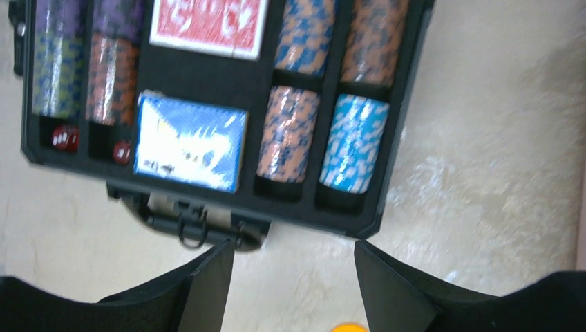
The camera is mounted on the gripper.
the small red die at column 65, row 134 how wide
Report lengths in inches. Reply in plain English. In reality, the small red die at column 65, row 134 is 0.9 in wide.
